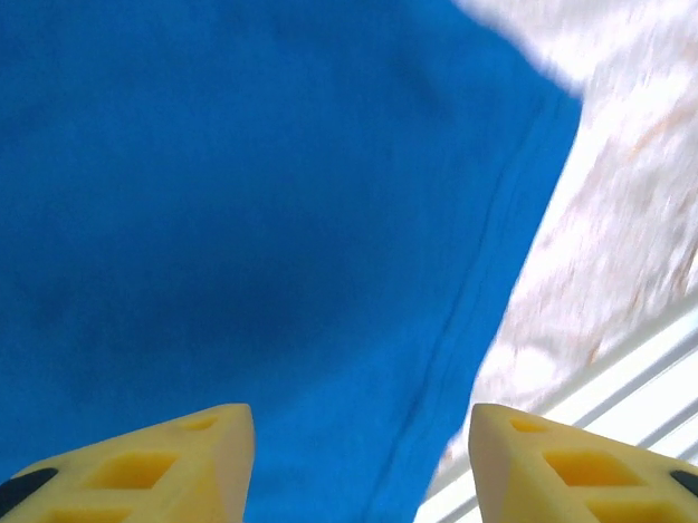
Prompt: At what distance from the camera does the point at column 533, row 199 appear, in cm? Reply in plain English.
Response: Maybe 14.7 centimetres.

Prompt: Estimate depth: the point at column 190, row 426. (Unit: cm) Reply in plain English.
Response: The point at column 190, row 426 sits about 7.9 centimetres away.

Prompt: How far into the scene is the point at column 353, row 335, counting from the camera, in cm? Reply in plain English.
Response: Close to 14.3 centimetres.

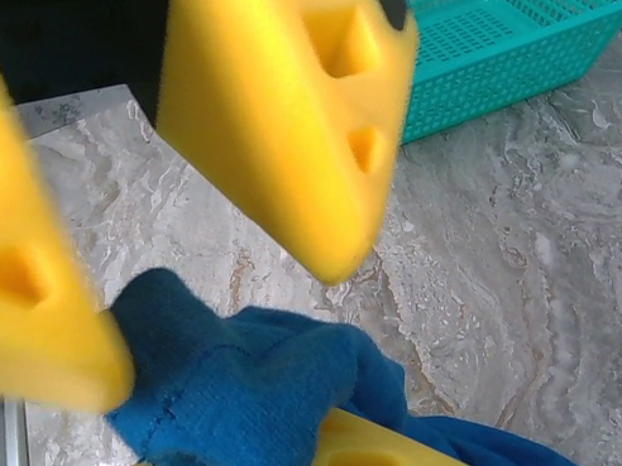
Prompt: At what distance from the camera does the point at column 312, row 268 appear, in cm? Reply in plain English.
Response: Maybe 7.6 centimetres.

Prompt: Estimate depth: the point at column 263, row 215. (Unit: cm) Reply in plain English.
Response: The point at column 263, row 215 sits about 8.2 centimetres away.

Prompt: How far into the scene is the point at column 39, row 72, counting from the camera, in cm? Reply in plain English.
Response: Close to 10.2 centimetres.

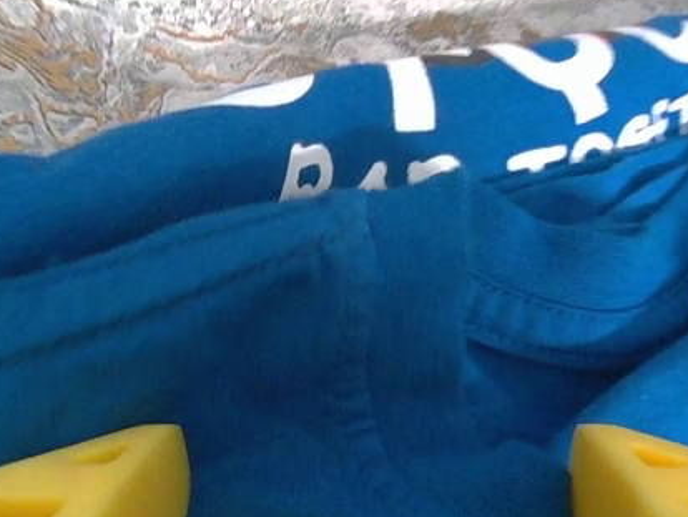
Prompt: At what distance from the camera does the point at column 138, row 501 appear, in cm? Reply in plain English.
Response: Maybe 8.0 centimetres.

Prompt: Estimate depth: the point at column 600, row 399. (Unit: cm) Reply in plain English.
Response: The point at column 600, row 399 sits about 11.2 centimetres away.

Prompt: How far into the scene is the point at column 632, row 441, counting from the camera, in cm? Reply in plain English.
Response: Close to 8.3 centimetres.

